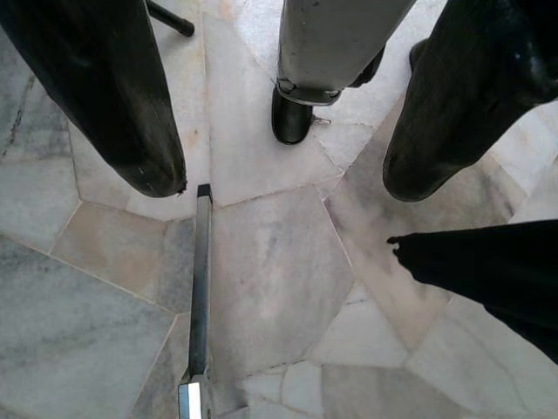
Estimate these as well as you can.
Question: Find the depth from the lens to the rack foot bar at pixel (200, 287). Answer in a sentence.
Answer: The distance between the lens and the rack foot bar at pixel (200, 287) is 17.9 in.

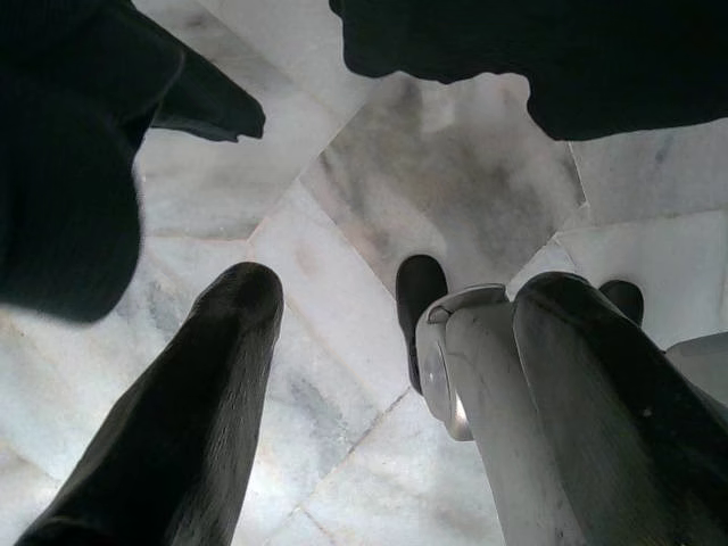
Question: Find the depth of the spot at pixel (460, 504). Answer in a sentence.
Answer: The distance between the lens and the spot at pixel (460, 504) is 25.4 in.

